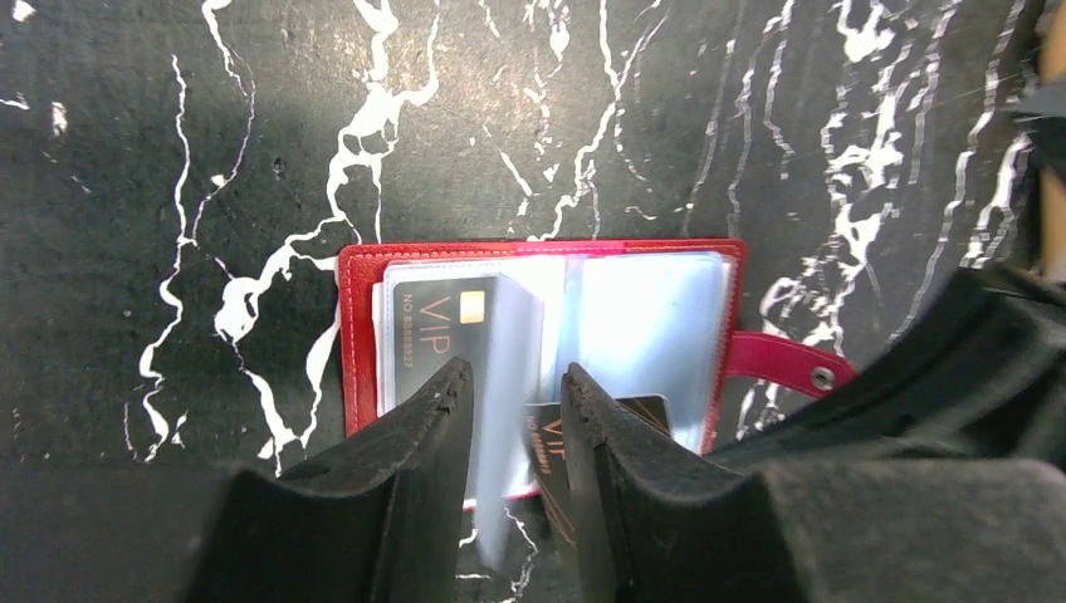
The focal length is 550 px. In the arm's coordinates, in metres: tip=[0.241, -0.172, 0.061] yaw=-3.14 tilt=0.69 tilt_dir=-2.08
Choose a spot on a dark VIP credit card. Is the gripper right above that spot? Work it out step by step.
Dark VIP credit card: at (441, 308)
Spot straight below the gripper: (470, 325)
Offset right in the image ≈ -0.009 m
Offset up in the image ≈ 0.006 m
Image right, in the arm's axes = (cos(yaw), sin(yaw)) = (cos(-3.14), sin(-3.14)) = (-1.000, -0.002)
Image up, in the arm's axes = (-sin(yaw), cos(yaw)) = (0.002, -1.000)
Move = offset right * image right + offset up * image up = -0.009 * (-1.000, -0.002) + 0.006 * (0.002, -1.000) = (0.009, -0.006) m
Target = tip + move = (0.241, -0.172) + (0.009, -0.006) = (0.250, -0.178) m
Distance to move = sqrt(0.009^2 + (-0.006)^2) = 0.011 m
Lined up (within 0.02 m)? 0.011 < 0.02, so yes
